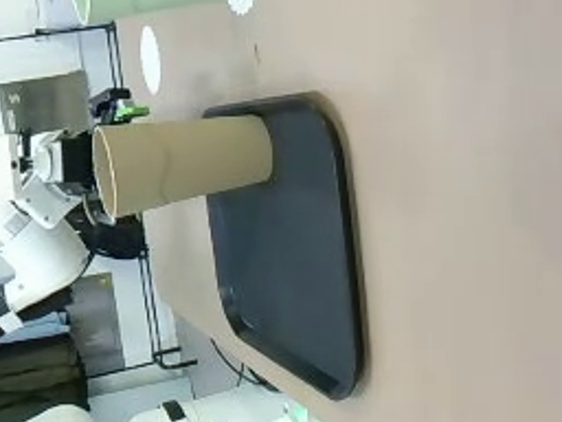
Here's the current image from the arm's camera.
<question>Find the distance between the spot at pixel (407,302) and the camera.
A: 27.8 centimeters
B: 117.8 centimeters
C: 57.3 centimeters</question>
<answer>C</answer>
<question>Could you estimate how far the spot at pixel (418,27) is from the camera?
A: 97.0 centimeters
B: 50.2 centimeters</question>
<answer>B</answer>
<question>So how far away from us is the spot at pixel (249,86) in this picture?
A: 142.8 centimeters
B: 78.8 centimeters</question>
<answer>B</answer>
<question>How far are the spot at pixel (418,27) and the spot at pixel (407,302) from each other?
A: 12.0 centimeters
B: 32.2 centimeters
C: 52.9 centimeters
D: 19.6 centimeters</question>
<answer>D</answer>
